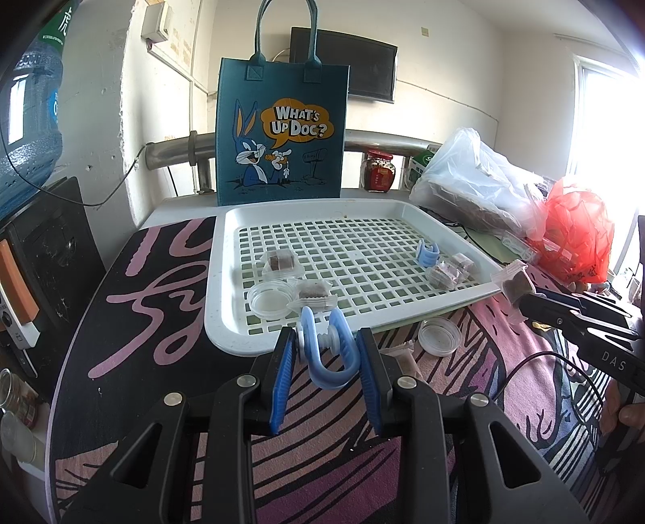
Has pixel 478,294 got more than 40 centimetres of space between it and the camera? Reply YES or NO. NO.
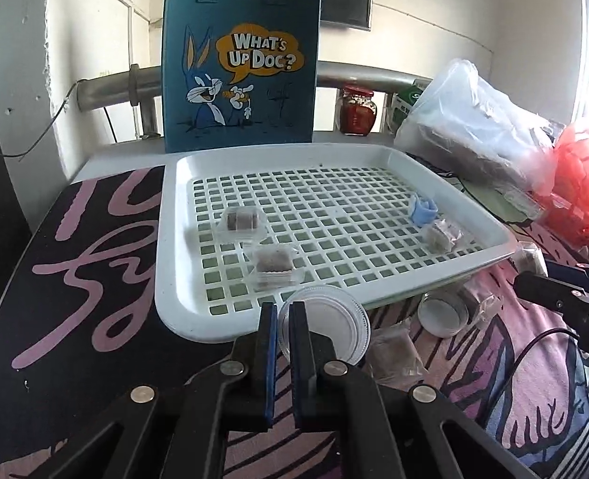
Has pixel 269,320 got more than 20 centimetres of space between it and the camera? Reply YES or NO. NO.
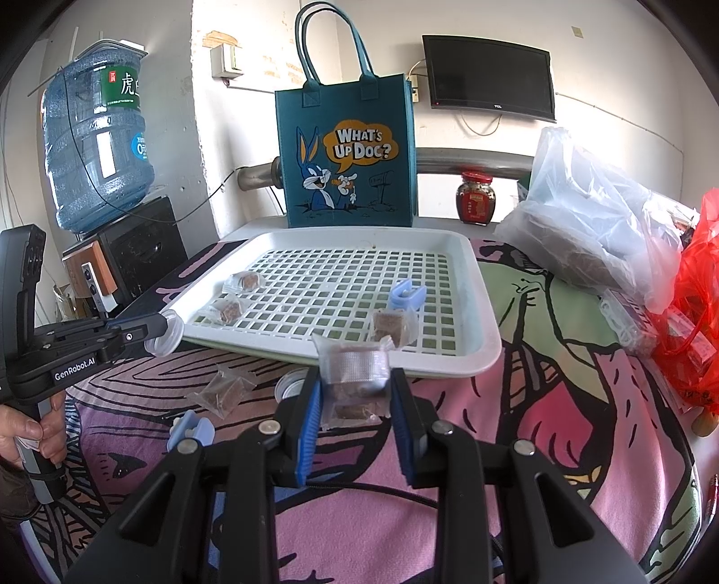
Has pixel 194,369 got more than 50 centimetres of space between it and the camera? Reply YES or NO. NO.
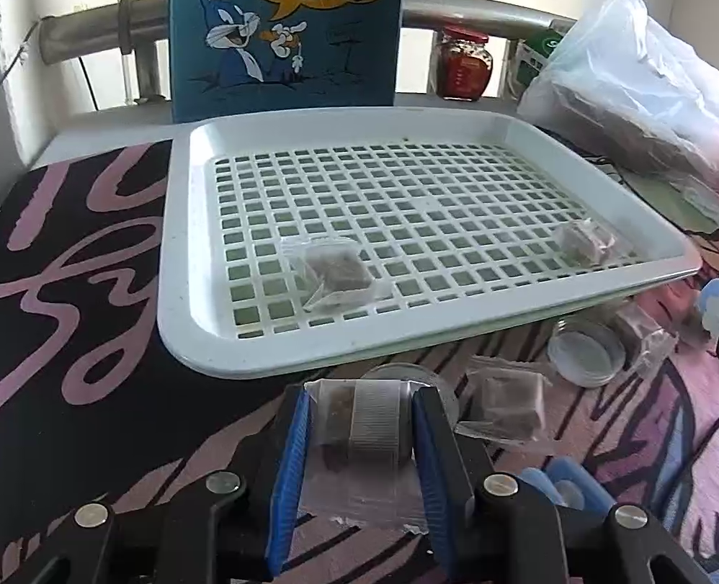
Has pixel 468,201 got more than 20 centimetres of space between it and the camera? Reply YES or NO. YES.
